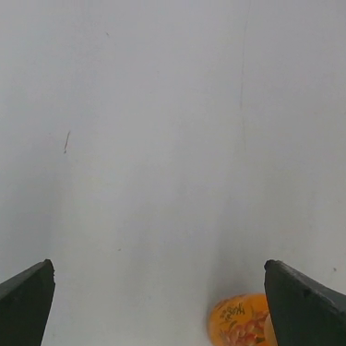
**Question:** Approach-axis distance from fingertips to the bottle seen at <238, 332>, please. Tell me briefly.
**Answer:** Approximately 1.6 in.

**Question:** How far do I shift left or right to line up with the bottle seen at <238, 332>? Tell me briefly.
**Answer:** 2.6 in to the right, approximately.

